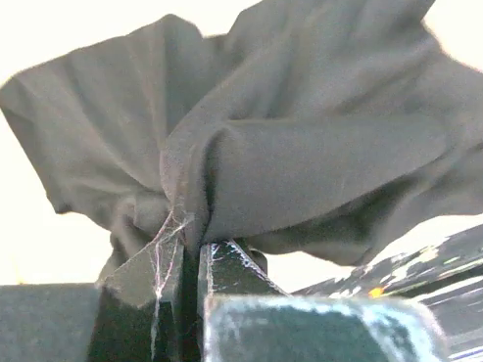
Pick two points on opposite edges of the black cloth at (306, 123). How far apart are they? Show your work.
Actual span: about 27.7 cm
Endpoints: (71, 211), (464, 65)
Span in pixels = sqrt((464 - 71)^2 + (211 - 65)^2) = 419 px
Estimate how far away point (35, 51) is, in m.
0.254
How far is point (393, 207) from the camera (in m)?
0.229
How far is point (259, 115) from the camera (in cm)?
21.8
